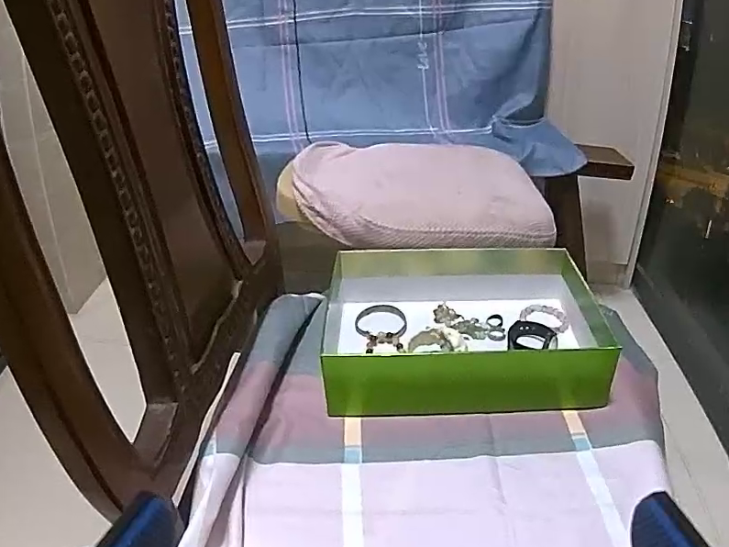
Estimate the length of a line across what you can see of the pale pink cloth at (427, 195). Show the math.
Physical size ≈ 37.0 cm
Edge pixels: (293, 195), (540, 195)
Size in pixels = 540 - 293 = 247 px
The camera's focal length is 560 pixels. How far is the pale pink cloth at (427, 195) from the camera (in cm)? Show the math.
Depth = focal length · physical size / size in pixels = 560 · 37.0 / 247 = 83.9 cm
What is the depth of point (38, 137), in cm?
111.5
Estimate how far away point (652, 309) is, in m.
1.47
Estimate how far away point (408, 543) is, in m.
0.41
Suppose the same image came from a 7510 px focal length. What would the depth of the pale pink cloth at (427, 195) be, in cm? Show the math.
Depth = focal length · physical size / size in pixels = 7510 · 37.0 / 247 = 1125.0 cm
